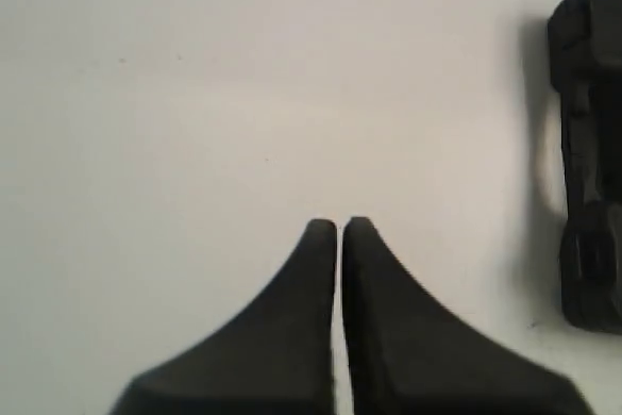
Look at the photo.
find the forward offset of the case near [617, 161] from the fingertips along the approach axis
[a] 25.7 cm [b] 13.5 cm
Answer: [a]
How far left/right must the TCP travel to sit in line with the case near [617, 161]?
[a] right 20.3 cm [b] left 20.3 cm
Answer: [a]
